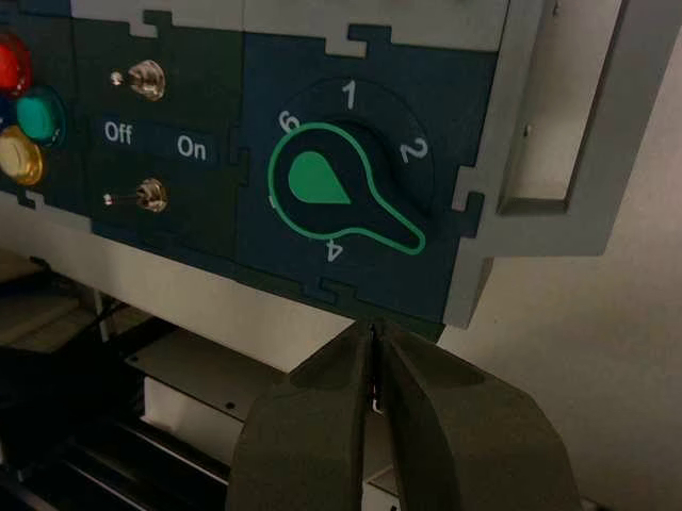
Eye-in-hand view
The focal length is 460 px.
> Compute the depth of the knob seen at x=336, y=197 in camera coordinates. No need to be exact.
Approximately 16 cm.
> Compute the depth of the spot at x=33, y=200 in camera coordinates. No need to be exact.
Approximately 27 cm.
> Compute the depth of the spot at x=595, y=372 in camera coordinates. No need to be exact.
Approximately 25 cm.
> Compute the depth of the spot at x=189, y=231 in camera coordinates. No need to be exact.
Approximately 22 cm.
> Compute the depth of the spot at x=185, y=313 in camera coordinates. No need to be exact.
Approximately 36 cm.
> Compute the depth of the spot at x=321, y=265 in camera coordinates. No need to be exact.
Approximately 19 cm.
